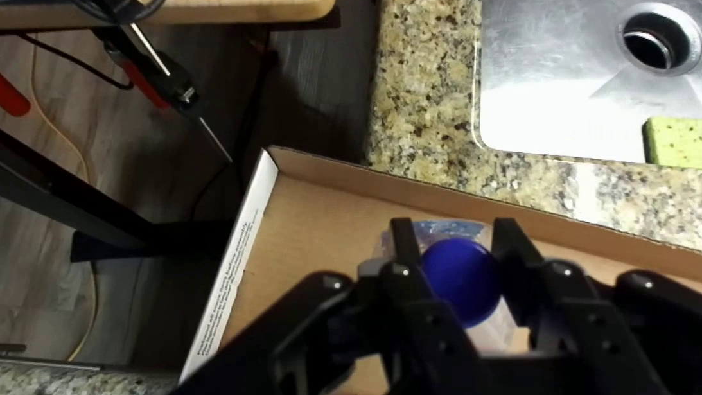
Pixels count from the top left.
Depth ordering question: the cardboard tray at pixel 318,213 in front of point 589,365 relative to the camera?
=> No
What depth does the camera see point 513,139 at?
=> 55.9 cm
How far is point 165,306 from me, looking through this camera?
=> 118.2 cm
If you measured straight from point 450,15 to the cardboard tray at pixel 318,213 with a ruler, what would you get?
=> 22.1 cm
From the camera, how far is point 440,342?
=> 9.0 cm
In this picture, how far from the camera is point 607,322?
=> 9.6 cm
